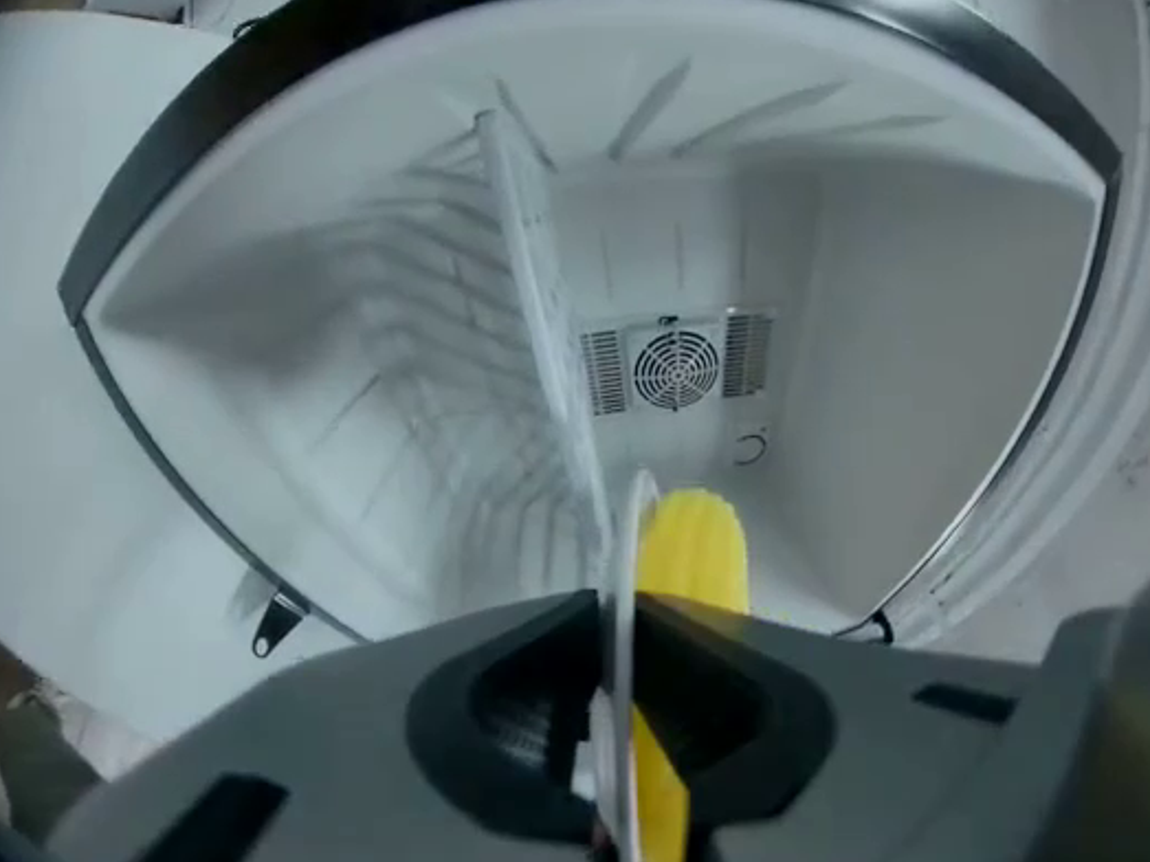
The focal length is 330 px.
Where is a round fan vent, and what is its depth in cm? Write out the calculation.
Pixel: (676, 370)
Endpoints: (646, 400), (707, 339)
Span in the image = sqrt((707 - 646)^2 + (400 - 339)^2) = 86 px
Real span: about 8.0 cm
Distance = focal length * real span / span in the image = 330 * 8.0 / 86 = 30.7 cm
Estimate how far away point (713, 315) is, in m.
0.279
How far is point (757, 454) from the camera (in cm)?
38.7
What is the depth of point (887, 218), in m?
0.162
